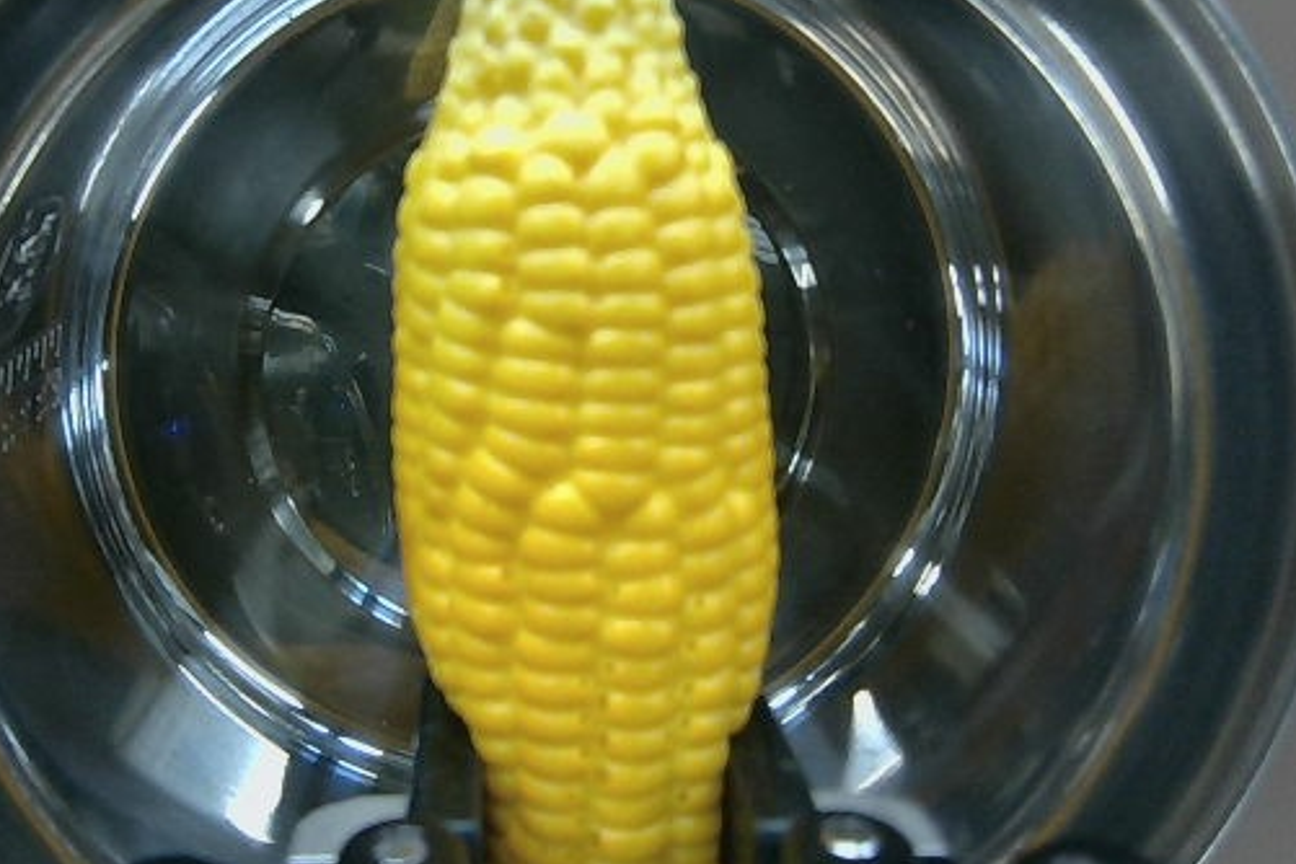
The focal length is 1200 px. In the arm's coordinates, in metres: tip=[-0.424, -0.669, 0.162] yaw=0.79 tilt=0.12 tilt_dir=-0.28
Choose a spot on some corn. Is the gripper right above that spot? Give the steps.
Corn: at (580, 373)
Spot straight below the gripper: (585, 744)
Error right in the picture ~ -0.003 m
Error up in the picture ~ 0.057 m
Picture right, in the arm's axes = (cos(yaw), sin(yaw)) = (cos(0.79), sin(0.79)) = (0.704, 0.710)
Picture up, in the arm's axes = (-sin(yaw), cos(yaw)) = (-0.710, 0.704)
Move = error right * picture right + error up * picture up = -0.003 * (0.704, 0.710) + 0.057 * (-0.710, 0.704) = (-0.043, 0.038) m
Target = tip + move = (-0.424, -0.669) + (-0.043, 0.038) = (-0.467, -0.631) m
Length of the move = sqrt((-0.043)**2 + 0.038**2) = 0.057 m
Lined up (within 0.02 m)? 0.057 >= 0.02, so no
